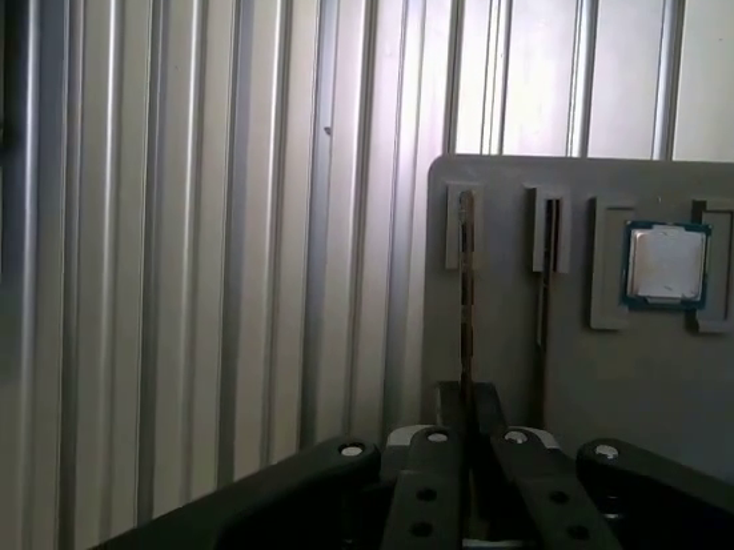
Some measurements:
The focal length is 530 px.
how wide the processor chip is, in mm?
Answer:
around 36 millimetres
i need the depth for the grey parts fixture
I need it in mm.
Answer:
around 241 millimetres
